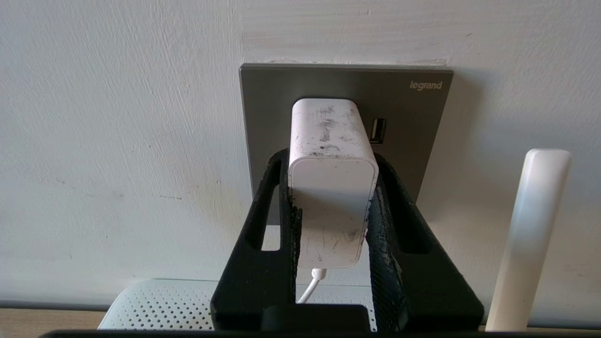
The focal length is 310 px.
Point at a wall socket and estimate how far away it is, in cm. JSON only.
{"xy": [404, 118], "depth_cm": 12.9}
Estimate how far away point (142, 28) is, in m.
0.13
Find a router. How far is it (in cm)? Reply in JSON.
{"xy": [160, 305], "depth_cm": 21.3}
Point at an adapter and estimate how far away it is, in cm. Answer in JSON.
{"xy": [331, 183], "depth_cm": 9.9}
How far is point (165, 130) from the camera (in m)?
0.16
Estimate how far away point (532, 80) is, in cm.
13.2
